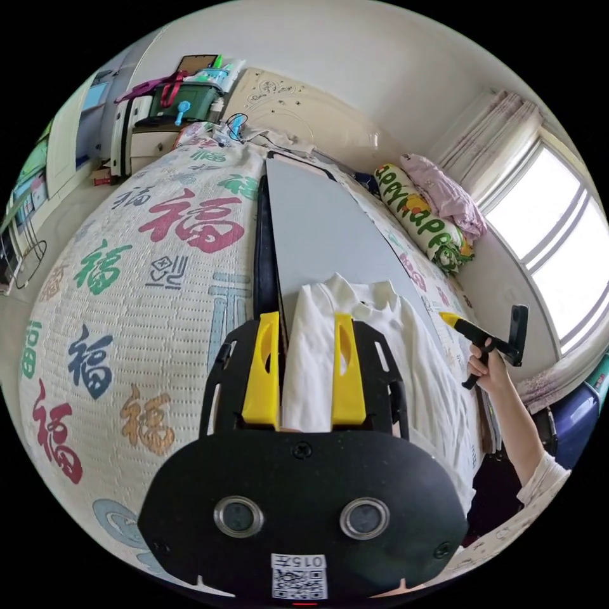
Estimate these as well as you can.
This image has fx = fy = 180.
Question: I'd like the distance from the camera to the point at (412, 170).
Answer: around 49.7 in

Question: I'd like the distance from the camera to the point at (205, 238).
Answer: around 13.5 in

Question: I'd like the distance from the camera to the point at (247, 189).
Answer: around 21.0 in

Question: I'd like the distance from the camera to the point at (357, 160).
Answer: around 64.0 in

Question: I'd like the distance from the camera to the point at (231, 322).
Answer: around 10.8 in

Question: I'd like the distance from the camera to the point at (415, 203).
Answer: around 48.2 in

